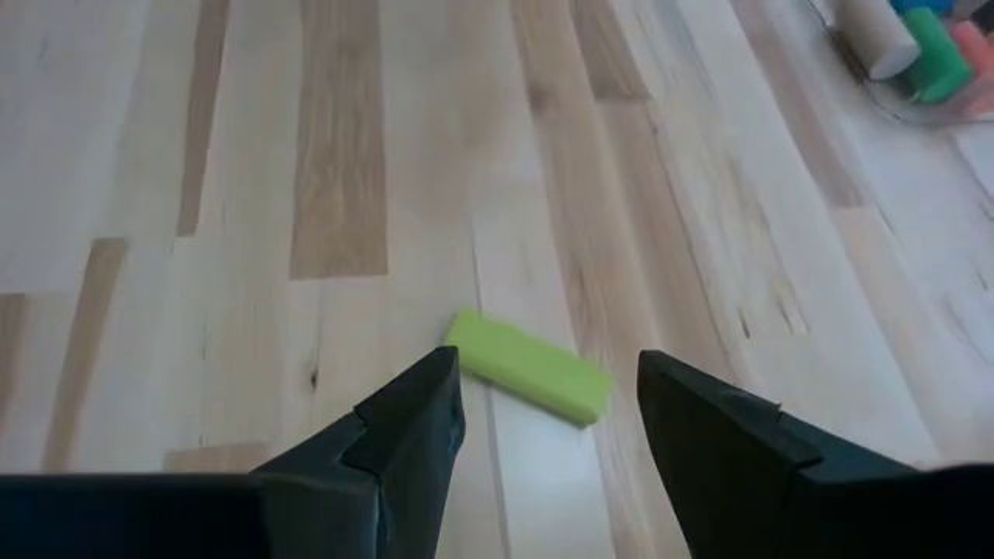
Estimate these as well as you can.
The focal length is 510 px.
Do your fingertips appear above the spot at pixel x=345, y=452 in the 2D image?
yes

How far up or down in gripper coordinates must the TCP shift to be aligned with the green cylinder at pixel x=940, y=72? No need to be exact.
0.07 m up

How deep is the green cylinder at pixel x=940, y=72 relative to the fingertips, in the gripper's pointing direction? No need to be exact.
0.27 m

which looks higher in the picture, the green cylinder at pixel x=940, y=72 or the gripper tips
the green cylinder at pixel x=940, y=72

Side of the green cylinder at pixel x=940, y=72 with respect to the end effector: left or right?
right

